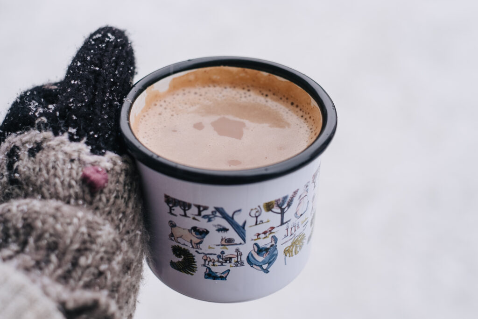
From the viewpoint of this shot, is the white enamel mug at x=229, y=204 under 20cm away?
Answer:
no
